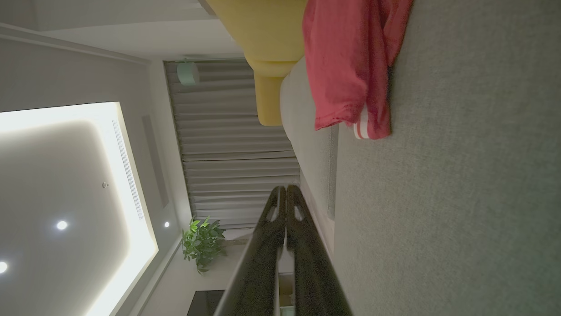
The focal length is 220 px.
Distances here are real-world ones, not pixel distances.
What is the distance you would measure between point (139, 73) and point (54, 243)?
7.697 feet

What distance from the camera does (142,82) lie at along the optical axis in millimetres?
3281

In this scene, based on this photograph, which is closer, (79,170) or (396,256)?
(396,256)

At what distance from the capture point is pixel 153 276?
3.121 m

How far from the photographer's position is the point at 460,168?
5.05 inches

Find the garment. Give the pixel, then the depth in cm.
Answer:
(347,56), 20.2 cm

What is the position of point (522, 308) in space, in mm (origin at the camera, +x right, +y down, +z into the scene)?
(114, 70, 91)

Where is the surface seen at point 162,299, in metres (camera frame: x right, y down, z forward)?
(-1.519, 1.827, 2.746)

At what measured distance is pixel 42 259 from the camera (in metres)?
1.805

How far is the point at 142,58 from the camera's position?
10.353 feet

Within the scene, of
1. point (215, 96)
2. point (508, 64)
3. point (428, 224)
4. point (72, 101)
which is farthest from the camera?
point (215, 96)

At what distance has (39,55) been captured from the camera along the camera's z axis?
181.2cm

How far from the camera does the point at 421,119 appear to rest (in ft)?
0.535

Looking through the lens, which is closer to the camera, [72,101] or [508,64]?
[508,64]

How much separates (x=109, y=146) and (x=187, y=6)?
6.696 ft

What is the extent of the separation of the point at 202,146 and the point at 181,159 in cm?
42.3

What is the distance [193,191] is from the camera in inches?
157.85

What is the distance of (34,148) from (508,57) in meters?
2.788
